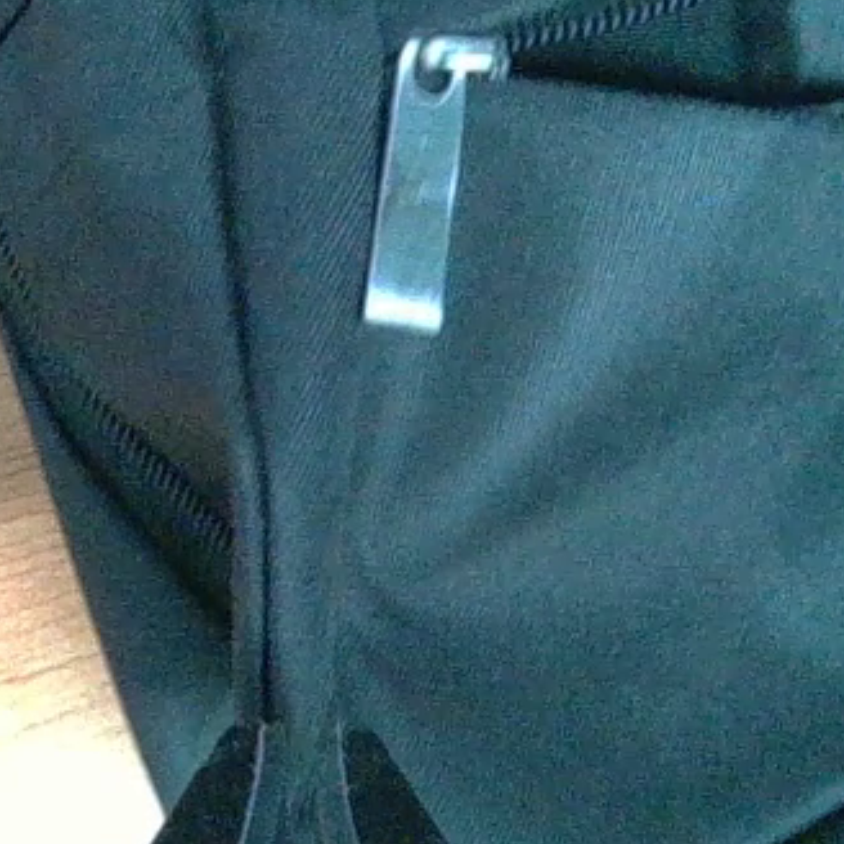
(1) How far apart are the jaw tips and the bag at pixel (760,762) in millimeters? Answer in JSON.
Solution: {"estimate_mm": 160}
